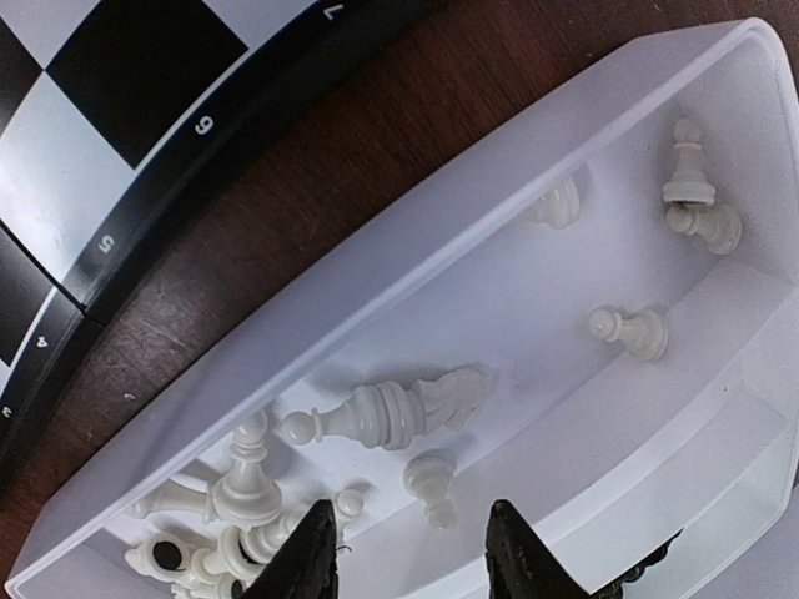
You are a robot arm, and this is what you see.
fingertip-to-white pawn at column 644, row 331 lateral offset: right: 3 inches
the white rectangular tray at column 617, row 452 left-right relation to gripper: right
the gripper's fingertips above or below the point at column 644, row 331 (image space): below
